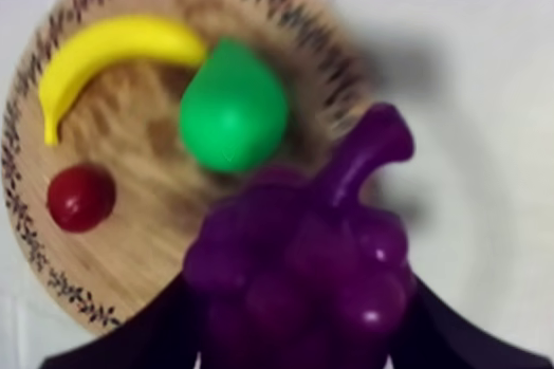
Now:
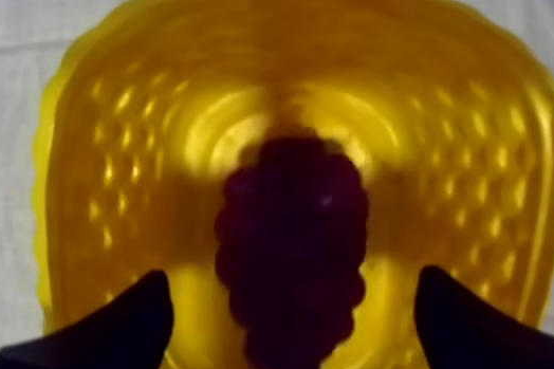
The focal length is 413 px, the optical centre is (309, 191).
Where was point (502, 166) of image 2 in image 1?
out of view
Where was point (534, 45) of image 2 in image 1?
out of view
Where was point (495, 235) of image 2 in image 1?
out of view
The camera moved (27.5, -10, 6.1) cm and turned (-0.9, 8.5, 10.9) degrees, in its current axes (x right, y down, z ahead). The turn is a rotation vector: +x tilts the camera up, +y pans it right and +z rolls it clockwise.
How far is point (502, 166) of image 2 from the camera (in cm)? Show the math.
In image 1: out of view, so can't triangulate
Depth: about 16.6 cm
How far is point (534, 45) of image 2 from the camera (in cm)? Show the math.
In image 1: out of view, so can't triangulate
Depth: about 22.7 cm
